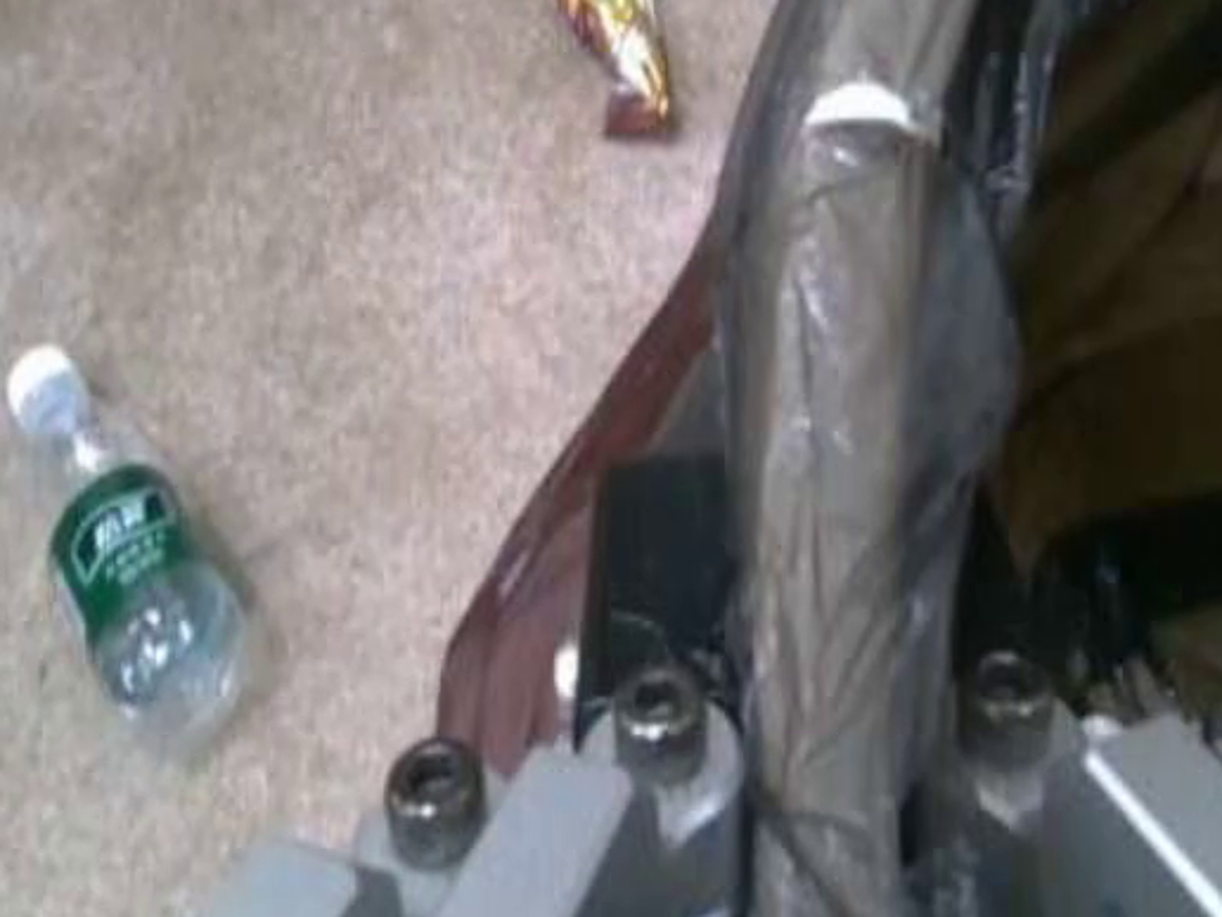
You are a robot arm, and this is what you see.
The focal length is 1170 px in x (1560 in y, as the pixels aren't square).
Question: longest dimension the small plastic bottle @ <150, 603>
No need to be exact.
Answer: 197 millimeters.

